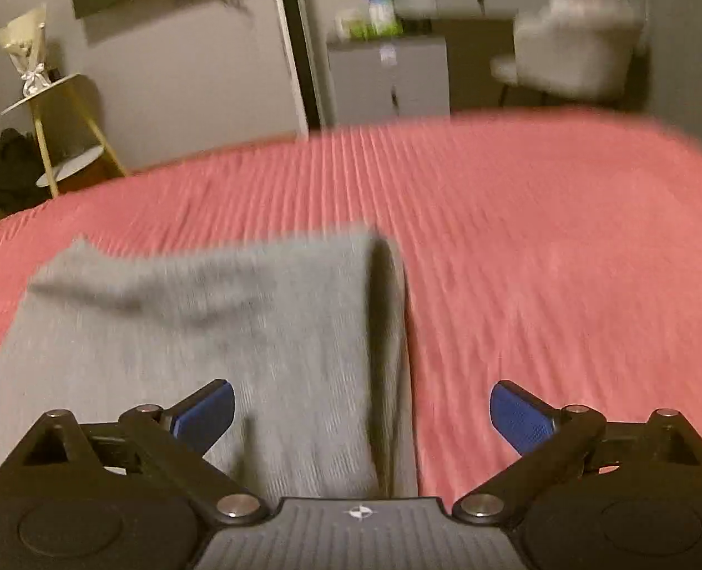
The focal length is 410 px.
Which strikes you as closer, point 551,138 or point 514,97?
point 551,138

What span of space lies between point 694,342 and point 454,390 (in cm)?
20.0

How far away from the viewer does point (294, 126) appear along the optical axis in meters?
1.748

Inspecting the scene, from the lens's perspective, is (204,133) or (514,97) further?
(204,133)

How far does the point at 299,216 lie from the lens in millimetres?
437

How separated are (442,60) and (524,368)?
1.274 m

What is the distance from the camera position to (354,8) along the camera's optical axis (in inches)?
54.77

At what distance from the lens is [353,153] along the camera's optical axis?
0.551 m

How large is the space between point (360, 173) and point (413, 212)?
11.5 centimetres

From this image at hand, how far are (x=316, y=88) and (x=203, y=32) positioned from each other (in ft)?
2.007

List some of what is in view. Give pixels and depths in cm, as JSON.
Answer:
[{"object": "pale chair", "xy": [572, 50], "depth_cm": 97.7}, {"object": "red ribbed bedspread", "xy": [578, 255], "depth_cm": 33.8}, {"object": "small yellow side table", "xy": [80, 167], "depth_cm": 157.4}, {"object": "white cabinet", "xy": [389, 77], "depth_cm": 127.5}]

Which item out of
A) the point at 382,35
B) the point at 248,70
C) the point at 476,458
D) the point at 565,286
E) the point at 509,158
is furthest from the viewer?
the point at 248,70

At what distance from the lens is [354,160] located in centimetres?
53.4

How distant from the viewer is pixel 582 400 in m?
0.233

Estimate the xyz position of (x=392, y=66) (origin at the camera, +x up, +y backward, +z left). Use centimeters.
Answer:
(71.8, -125.0, -13.1)

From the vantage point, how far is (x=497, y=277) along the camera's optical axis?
1.086ft

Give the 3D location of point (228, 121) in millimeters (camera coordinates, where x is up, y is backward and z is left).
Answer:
(730, -1732, 548)

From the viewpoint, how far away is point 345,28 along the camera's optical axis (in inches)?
53.78
